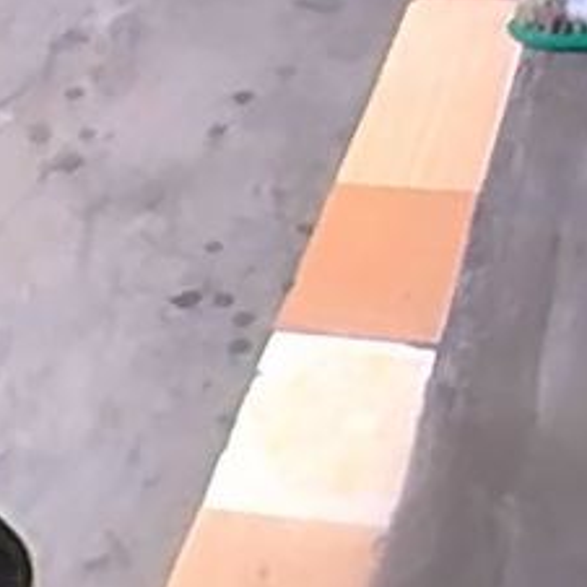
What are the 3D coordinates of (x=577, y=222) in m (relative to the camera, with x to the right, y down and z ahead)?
(0.151, -0.037, 0.814)

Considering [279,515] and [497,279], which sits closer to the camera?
[279,515]

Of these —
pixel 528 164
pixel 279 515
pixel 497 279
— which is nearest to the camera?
pixel 279 515

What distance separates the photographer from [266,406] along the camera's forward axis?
0.720 meters

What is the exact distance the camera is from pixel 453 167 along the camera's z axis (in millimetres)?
867

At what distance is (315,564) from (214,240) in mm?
925

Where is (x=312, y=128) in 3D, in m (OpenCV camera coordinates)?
(0.021, -0.180, 1.694)

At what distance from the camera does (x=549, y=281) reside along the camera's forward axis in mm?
783

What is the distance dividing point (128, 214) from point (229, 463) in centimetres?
93.8

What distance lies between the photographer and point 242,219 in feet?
5.164

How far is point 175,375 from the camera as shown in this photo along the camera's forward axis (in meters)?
1.396

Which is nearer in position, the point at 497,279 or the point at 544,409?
the point at 544,409

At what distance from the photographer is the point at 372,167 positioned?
859 millimetres

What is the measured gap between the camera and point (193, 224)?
1592 millimetres

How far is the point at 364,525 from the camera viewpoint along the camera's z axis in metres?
0.668

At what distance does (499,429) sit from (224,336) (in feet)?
2.468

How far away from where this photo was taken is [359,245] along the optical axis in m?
0.827

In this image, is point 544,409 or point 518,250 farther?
point 518,250

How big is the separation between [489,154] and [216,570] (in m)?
0.332

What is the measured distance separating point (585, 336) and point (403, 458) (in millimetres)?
127

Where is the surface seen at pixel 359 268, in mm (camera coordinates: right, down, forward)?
(34, -13, 809)

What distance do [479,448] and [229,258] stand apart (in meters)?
0.859

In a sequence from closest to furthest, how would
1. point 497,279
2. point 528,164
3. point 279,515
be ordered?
point 279,515, point 497,279, point 528,164
